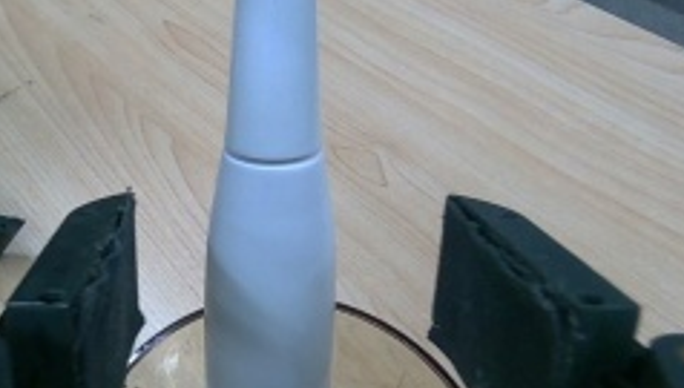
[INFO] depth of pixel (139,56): 31.2 cm
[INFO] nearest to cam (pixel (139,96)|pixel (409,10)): Pixel (139,96)
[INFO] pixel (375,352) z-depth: 13.3 cm
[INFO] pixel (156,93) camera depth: 29.7 cm
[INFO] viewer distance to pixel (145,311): 22.8 cm
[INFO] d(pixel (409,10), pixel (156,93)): 15.1 cm
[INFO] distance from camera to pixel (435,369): 11.9 cm
